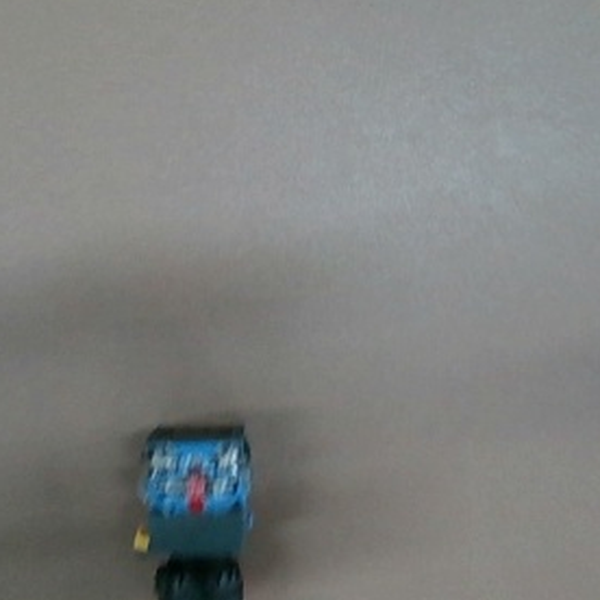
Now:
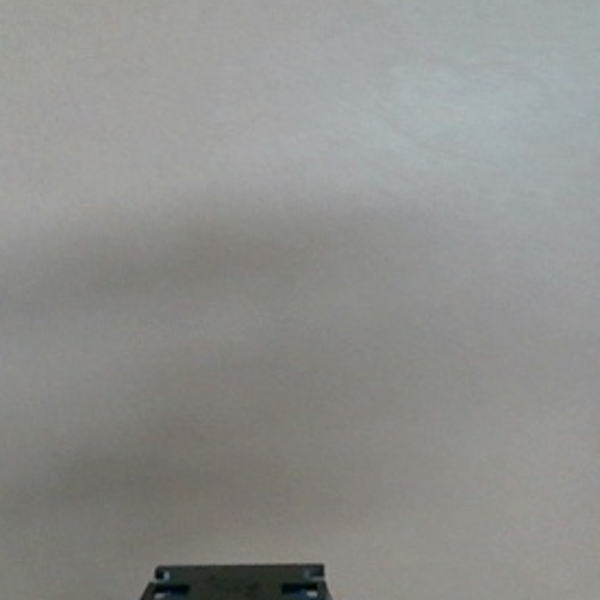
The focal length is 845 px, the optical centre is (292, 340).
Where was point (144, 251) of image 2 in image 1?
[229, 314]
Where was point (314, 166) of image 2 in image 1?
[410, 224]
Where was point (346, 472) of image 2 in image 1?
[442, 546]
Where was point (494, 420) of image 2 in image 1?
[595, 486]
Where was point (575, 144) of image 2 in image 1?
out of view
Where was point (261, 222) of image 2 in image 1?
[355, 283]
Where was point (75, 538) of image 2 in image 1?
out of view
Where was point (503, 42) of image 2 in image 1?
out of view
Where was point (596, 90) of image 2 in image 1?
out of view
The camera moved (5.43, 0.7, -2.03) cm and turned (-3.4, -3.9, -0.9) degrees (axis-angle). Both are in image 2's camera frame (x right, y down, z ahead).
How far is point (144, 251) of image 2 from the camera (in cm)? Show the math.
Same point in image 1: (229, 314)
Lens distortion: small
With the camera's turn undone = (229, 314) rotated by (3.4, 3.9, 0.9) degrees = (287, 263)
Parallax in x = 287 − 144 = 143 px
Pixels from centre = 287 − 292 = -5 px
Depth = (focal length × move right − pixels from centre × move ahead) / parallax = (845 × 5.43 − (-5) × (-2.03)) / 143 = (4588.35 − 10.15) / 143 = 4578.2 / 143 = 32.0 cm
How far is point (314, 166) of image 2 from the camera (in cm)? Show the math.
Same point in image 1: (410, 224)
Lens distortion: small
With the camera's turn undone = (410, 224) rotated by (3.4, 3.9, 0.9) degrees = (473, 173)
Parallax in x = 473 − 314 = 159 px
Pixels from centre = 473 − 292 = 181 px
Depth = (focal length × move right − pixels from centre × move ahead) / parallax = (845 × 5.43 − 181 × (-2.03)) / 159 = (4588.35 − (-367.43)) / 159 = 4955.78 / 159 = 31.2 cm
